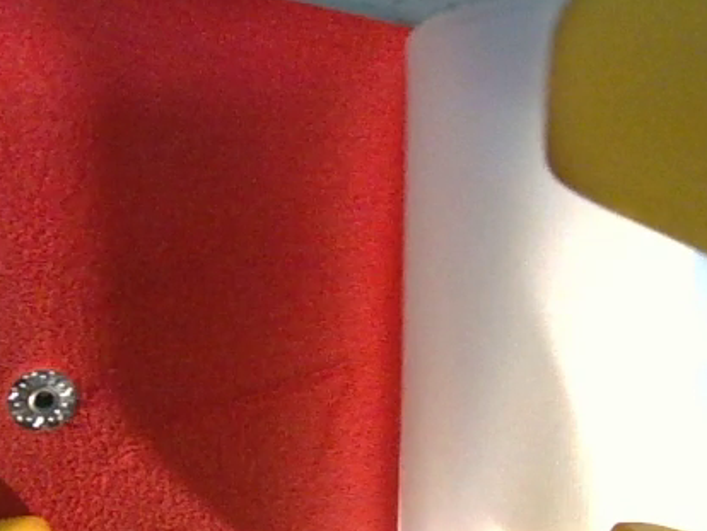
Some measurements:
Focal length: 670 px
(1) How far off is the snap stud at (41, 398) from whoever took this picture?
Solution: 9 cm.
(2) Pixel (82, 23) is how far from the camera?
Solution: 9 cm.
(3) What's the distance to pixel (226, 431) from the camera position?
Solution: 10 cm.
